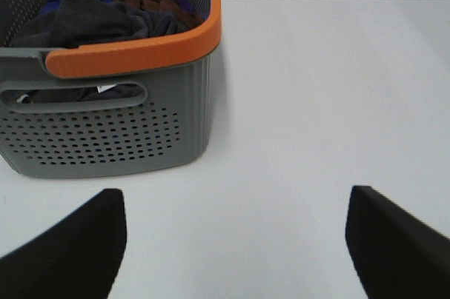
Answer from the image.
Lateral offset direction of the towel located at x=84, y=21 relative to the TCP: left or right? left
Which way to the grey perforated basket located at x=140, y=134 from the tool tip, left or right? left
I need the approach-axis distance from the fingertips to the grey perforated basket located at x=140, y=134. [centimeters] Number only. 24.5
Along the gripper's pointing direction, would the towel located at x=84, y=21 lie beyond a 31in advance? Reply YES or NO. NO.
